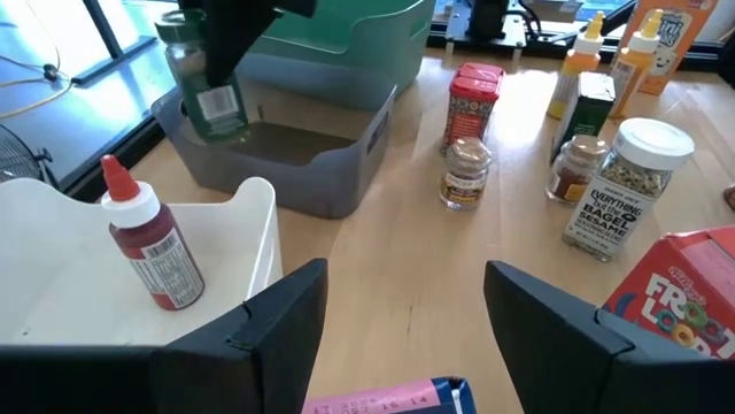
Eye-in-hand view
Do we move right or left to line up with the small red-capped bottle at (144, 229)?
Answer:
Left, judging by the image.
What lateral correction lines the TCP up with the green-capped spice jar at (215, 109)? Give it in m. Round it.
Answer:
Approximately 0.14 m left.
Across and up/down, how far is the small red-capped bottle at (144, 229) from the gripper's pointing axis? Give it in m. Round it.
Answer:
Go 0.14 m left and 0.03 m down.
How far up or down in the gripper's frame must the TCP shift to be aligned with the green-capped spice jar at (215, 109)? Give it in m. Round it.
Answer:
Shift 0.03 m up.
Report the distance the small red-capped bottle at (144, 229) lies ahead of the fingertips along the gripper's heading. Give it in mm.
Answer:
Something like 105 mm.
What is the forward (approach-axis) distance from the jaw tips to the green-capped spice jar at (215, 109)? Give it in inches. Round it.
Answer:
9 in more.
